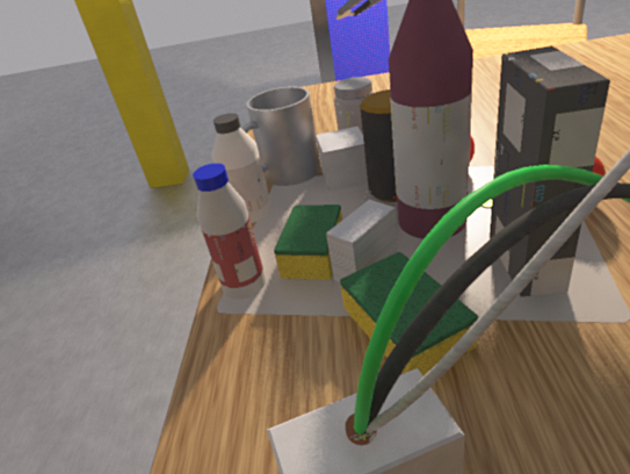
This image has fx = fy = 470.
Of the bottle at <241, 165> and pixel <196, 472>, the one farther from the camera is the bottle at <241, 165>.
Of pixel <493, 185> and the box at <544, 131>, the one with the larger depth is the box at <544, 131>.
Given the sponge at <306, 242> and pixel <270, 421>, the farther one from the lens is the sponge at <306, 242>.
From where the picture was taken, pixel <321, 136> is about 633 mm away.
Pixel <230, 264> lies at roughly 453 mm from the camera.
